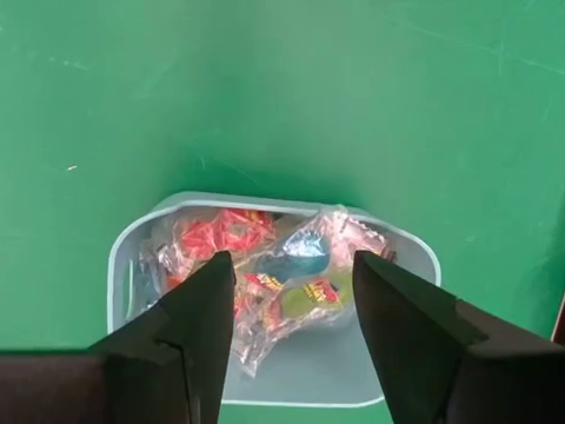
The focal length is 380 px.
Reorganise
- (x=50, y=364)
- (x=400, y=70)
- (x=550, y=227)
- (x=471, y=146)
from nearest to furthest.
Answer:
(x=50, y=364)
(x=400, y=70)
(x=471, y=146)
(x=550, y=227)

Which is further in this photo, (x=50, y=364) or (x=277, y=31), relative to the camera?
(x=277, y=31)

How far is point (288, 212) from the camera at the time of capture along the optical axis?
191 mm

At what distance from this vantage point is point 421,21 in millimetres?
204

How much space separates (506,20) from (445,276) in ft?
0.50

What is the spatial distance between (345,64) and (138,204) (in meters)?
0.14

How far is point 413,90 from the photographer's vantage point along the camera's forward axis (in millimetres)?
216

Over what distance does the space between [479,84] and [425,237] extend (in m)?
0.09

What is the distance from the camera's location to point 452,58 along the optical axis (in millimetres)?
212

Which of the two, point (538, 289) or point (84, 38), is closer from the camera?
point (84, 38)

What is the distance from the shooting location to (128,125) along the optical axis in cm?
20.1

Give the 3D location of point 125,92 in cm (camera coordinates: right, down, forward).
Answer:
(-8.3, -6.3, 19.5)

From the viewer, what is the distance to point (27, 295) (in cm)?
22.5

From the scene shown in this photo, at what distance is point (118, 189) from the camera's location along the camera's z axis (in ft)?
0.69

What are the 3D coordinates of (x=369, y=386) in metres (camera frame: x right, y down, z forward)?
(0.047, 0.096, 0.214)

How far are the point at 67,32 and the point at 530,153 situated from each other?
26.6 centimetres

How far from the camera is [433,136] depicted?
226 mm

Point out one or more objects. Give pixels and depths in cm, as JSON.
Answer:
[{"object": "teal tray", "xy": [128, 277], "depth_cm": 18.5}]
